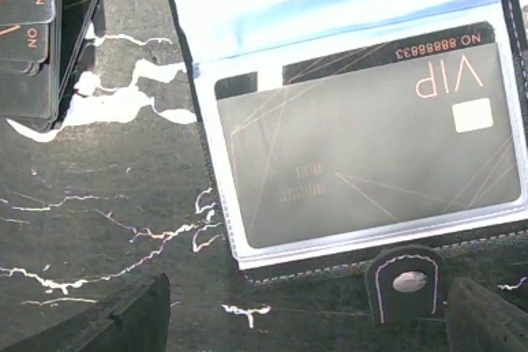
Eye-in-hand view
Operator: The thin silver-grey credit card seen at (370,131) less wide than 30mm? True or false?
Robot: False.
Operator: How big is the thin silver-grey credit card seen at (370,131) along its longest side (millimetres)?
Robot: 85mm.
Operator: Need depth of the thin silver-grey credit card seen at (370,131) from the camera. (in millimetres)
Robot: 178mm.
